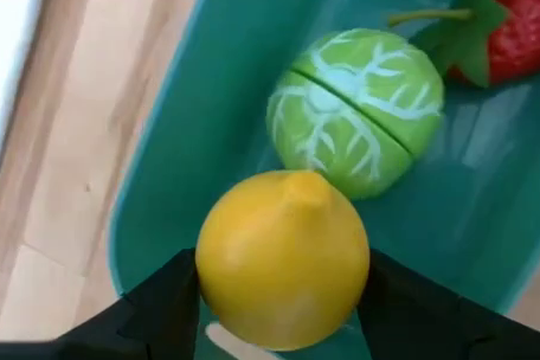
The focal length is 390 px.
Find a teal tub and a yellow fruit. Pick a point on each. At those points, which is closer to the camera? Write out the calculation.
Teal tub: pixel (465, 220), depth: about 13.2 cm
Yellow fruit: pixel (281, 248), depth: about 8.1 cm
Compare the depths: 8.1 < 13.2
Answer: yellow fruit
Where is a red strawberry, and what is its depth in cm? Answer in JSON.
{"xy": [500, 38], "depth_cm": 10.6}
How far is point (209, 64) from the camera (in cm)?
11.4
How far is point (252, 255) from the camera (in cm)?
8.3
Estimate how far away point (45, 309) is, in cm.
19.6
